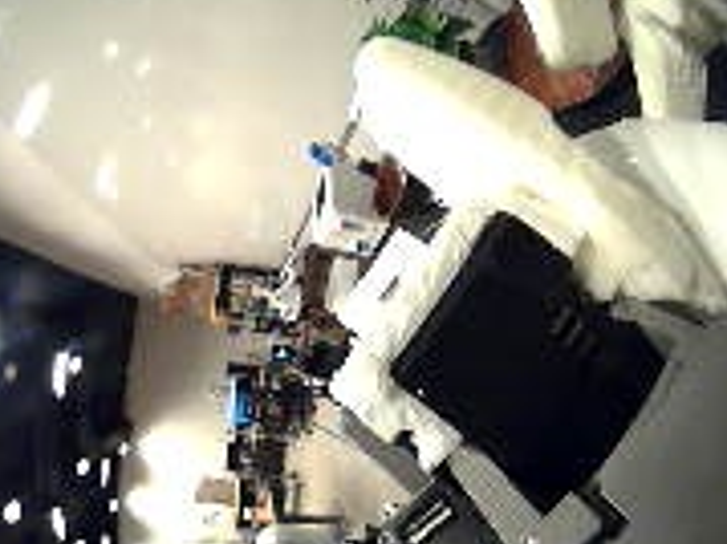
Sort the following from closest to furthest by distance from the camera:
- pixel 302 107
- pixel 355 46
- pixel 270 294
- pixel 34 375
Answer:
pixel 355 46 → pixel 302 107 → pixel 270 294 → pixel 34 375

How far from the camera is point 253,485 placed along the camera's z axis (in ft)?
13.062

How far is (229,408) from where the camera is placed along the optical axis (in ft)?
15.233

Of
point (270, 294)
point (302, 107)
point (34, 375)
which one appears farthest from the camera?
point (34, 375)

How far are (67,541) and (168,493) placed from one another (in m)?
2.055

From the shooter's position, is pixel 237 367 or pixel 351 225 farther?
pixel 237 367

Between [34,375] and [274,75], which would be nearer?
[274,75]

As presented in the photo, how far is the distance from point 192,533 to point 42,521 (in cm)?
277.0

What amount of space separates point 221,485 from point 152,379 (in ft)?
7.740

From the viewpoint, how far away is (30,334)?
216.1 cm

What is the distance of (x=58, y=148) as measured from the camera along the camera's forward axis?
2.854 feet

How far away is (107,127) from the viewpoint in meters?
0.861

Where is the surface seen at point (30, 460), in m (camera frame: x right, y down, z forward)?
(-3.881, 2.189, 1.745)

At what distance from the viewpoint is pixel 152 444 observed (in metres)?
4.034

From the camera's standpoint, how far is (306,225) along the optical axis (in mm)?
1743

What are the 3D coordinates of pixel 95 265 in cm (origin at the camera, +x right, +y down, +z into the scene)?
(-304.8, -19.5, 269.0)

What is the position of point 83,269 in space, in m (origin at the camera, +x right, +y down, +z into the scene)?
(-3.493, -0.172, 2.859)

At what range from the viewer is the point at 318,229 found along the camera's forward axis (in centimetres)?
91.8

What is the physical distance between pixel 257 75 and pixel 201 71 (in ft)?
0.549

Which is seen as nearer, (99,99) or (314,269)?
(99,99)

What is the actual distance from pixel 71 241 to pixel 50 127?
2.016 metres

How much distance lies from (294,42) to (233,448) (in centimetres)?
576.1

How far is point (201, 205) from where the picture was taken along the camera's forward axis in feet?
4.919
